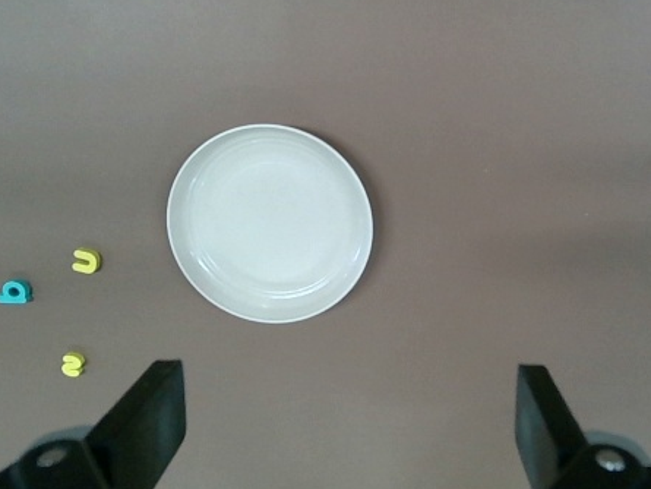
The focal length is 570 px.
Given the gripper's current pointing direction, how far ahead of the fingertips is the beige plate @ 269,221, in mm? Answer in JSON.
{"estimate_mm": 397}
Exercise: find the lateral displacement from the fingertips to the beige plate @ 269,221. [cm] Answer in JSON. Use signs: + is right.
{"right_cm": -10.7}
